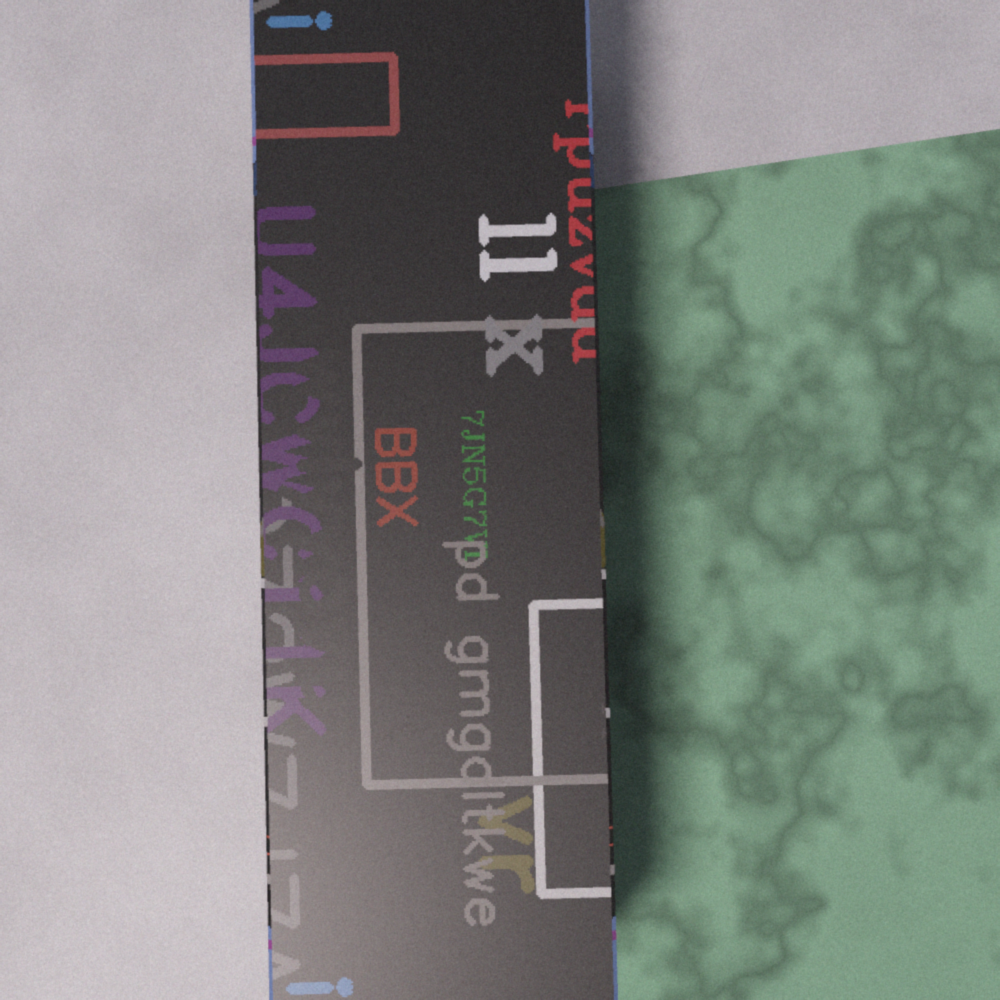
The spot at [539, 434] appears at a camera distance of 0.349 m.
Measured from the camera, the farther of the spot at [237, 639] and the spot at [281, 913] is the spot at [237, 639].
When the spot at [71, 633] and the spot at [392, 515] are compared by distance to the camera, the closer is the spot at [392, 515].
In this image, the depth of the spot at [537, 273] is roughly 0.350 m.
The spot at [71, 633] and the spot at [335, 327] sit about 0.114 m from each other.
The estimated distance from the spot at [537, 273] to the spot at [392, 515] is 0.053 m.
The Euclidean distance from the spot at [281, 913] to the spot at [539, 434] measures 0.102 m.
